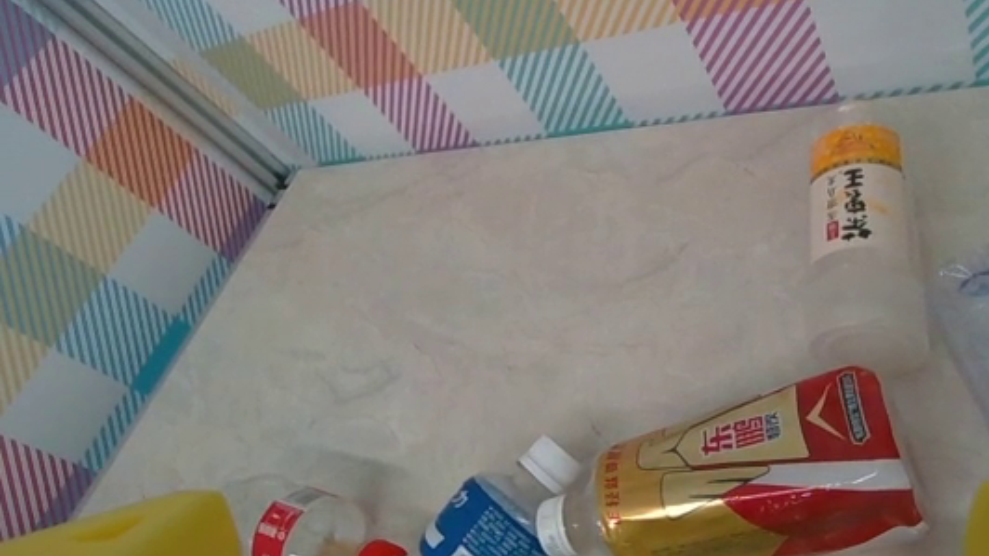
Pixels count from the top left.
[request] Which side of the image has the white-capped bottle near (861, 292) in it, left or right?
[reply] right
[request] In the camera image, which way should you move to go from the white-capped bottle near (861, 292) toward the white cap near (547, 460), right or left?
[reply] left
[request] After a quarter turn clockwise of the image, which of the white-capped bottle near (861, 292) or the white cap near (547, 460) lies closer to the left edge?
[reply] the white cap
